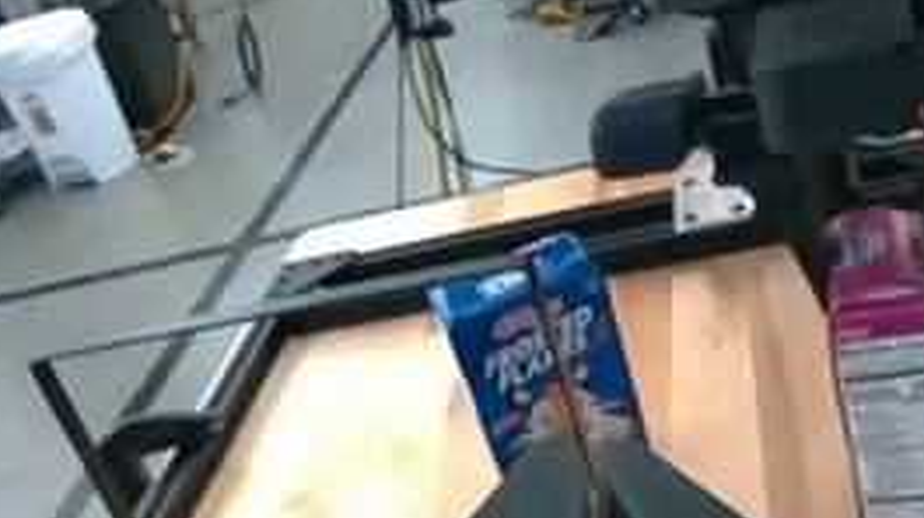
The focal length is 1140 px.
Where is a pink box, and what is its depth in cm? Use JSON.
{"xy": [883, 309], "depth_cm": 40.4}
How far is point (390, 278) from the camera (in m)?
0.819
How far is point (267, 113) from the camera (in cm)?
451.3
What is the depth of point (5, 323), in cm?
340.1
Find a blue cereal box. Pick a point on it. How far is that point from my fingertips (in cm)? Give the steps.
Where the fingertips would meet: pixel (591, 489), depth ≈ 11.0 cm
Blue cereal box: pixel (488, 309), depth ≈ 48.9 cm
Ahead = object depth - fingertip depth = 48.9 - 11.0 = 37.9 cm
Right of the fingertips ≈ -0.9 cm
Down from the fingertips ≈ -1.1 cm
Distance = √(ahead² + right² + down²) = √(37.9² + (-0.9)² + (-1.1)²) = 37.9 cm
